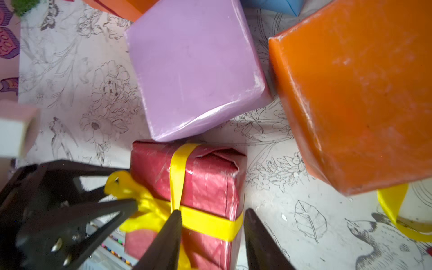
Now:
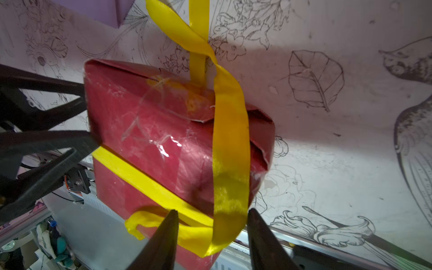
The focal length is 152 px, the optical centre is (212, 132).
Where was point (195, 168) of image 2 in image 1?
moved
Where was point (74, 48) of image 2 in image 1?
[134, 133]
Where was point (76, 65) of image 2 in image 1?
[129, 142]
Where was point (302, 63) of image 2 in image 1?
[303, 208]
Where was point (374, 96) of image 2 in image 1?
[343, 242]
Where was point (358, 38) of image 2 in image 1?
[334, 207]
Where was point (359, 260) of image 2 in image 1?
out of view
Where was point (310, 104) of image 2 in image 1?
[306, 234]
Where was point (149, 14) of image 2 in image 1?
hidden
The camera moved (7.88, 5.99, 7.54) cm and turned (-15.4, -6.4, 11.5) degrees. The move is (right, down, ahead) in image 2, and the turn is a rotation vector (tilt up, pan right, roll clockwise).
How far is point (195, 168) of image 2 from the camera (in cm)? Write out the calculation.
In image 1: it moved, so can't triangulate
Estimated depth ~ 8.7 cm
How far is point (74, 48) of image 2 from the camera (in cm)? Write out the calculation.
In image 1: (134, 133)
Lens distortion: small, but non-square pixels can throw off triangulation
Estimated depth ~ 21.4 cm
